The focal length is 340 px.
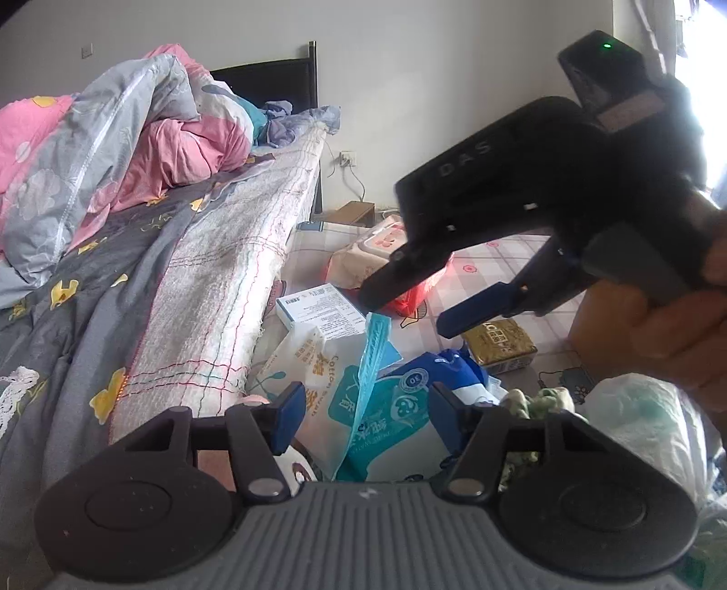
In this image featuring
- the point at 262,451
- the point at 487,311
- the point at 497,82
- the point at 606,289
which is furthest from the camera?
the point at 497,82

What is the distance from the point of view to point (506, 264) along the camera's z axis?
0.474m

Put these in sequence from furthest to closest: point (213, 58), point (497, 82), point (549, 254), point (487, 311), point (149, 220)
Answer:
point (497, 82) > point (213, 58) > point (149, 220) > point (487, 311) > point (549, 254)

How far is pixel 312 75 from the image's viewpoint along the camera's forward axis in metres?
1.356

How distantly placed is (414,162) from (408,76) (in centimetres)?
48.2

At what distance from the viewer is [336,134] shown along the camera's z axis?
1.594 metres

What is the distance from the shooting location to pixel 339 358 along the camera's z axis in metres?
0.219

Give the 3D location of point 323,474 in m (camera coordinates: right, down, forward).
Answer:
(-0.026, 0.100, 0.184)

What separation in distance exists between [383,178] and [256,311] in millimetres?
1625

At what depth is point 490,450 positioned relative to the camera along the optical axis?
0.238ft

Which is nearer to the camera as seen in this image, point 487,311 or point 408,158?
point 487,311

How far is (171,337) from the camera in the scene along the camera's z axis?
263mm

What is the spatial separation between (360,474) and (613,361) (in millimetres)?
260

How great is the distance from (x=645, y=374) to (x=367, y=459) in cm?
24.9

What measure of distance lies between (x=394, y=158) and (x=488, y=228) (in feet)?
5.825

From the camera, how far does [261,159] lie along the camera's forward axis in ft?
2.756

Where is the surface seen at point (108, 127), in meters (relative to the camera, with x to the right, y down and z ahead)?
(-0.478, -0.335, 0.416)

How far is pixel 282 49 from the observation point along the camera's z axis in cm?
127.4

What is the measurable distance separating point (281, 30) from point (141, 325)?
66.21 inches

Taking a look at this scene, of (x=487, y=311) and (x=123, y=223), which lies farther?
(x=123, y=223)

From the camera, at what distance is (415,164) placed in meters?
1.712

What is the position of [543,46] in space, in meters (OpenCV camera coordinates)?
(0.968, -1.445, 1.233)

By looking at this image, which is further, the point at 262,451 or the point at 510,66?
the point at 510,66
